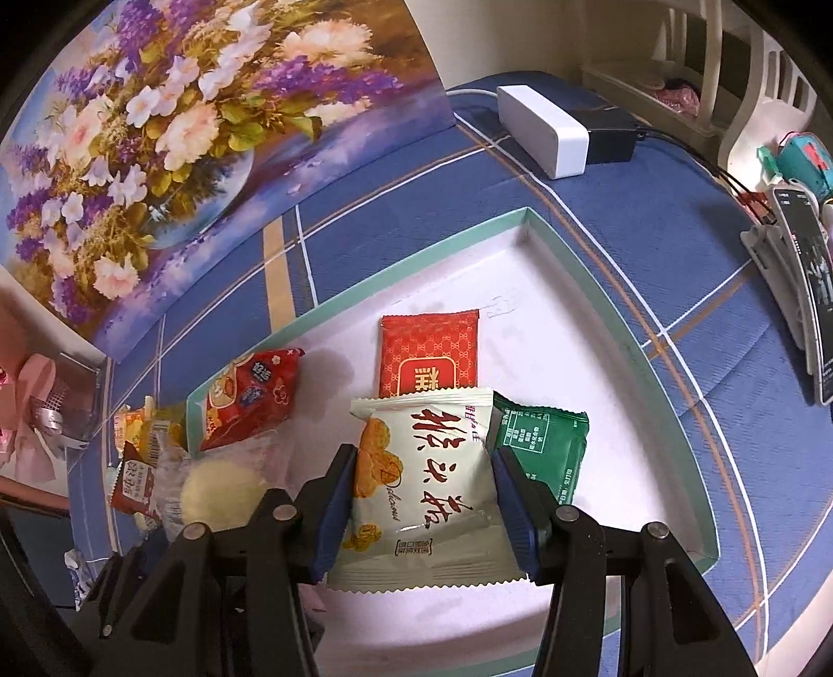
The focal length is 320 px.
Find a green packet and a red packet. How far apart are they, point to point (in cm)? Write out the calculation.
Green packet: pixel (547, 438), depth ≈ 13.4 cm
Red packet: pixel (429, 351), depth ≈ 18.2 cm
Offset across the image ≈ 6.6 cm
Depth offset = 18.2 - 13.4 = 4.8 cm
Total distance = sqrt(offset across the image^2 + depth offset^2) = sqrt(6.6^2 + 4.8^2) = 8.2 cm
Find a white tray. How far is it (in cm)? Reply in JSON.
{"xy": [553, 344], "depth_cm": 17.1}
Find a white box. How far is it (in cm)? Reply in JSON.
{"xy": [556, 139], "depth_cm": 17.3}
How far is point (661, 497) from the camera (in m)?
0.125
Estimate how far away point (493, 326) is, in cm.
18.5
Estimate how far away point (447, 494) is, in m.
0.101
